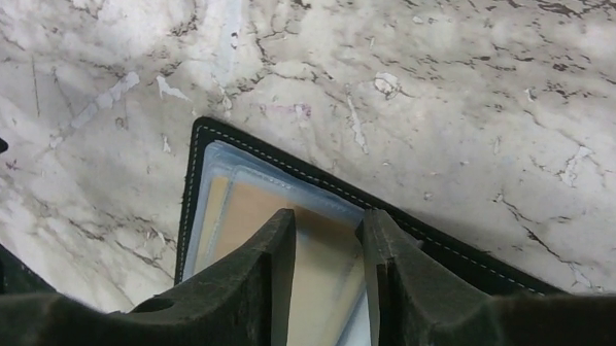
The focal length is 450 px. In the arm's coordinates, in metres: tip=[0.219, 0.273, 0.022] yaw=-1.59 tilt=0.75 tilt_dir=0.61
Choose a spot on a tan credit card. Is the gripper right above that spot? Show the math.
Tan credit card: pixel (328, 266)
Spot straight below the gripper: (339, 212)
Offset right in the picture ≈ -0.005 m
Offset up in the picture ≈ -0.021 m
Picture right, in the arm's axes = (cos(yaw), sin(yaw)) = (cos(-1.59), sin(-1.59)) = (-0.019, -1.000)
Picture up, in the arm's axes = (-sin(yaw), cos(yaw)) = (1.000, -0.019)
Move = offset right × picture right + offset up × picture up = -0.005 × (-0.019, -1.000) + (-0.021) × (1.000, -0.019) = (-0.021, 0.005) m
New position = tip + move = (0.219, 0.273) + (-0.021, 0.005) = (0.198, 0.278) m
Length of the move = √((-0.021)² + 0.005²) = 0.022 m
Lined up (within 0.02 m)? 0.022 ≥ 0.02, so no
